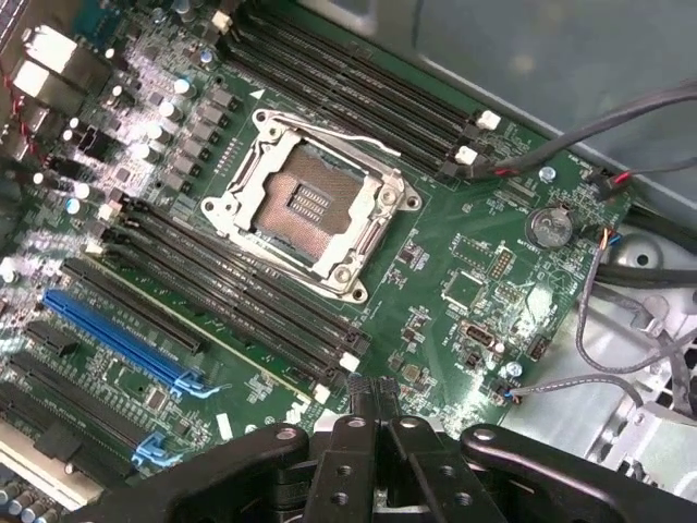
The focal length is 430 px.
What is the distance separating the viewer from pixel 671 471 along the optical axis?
0.628 ft

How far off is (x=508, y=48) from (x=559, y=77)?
2.4 centimetres

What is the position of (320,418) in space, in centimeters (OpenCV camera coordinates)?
(-1.4, 7.9, 22.3)

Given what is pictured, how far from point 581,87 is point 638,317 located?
0.130 metres

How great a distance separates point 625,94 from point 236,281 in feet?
0.634

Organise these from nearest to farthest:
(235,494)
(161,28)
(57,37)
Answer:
(235,494) < (57,37) < (161,28)

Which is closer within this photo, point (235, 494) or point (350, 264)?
point (235, 494)

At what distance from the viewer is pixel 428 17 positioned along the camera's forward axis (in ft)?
0.611

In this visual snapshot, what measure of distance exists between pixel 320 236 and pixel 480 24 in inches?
4.70

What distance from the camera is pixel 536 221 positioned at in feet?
0.702

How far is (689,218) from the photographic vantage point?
0.219 meters

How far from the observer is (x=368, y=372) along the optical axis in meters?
0.224

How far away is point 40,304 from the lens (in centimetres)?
24.1

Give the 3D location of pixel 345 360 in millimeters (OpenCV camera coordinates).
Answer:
(-1, 45, 208)

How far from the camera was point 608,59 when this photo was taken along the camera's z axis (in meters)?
0.152

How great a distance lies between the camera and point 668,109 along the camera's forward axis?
0.518 feet

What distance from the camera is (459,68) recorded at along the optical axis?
0.210 metres

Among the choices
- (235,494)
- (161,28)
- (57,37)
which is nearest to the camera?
(235,494)

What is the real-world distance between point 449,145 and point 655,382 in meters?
0.162

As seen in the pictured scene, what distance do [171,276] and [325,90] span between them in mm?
129

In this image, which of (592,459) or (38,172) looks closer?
(592,459)

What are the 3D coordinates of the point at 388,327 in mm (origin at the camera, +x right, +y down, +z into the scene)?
(21, 32, 224)

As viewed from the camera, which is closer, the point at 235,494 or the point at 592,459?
the point at 235,494
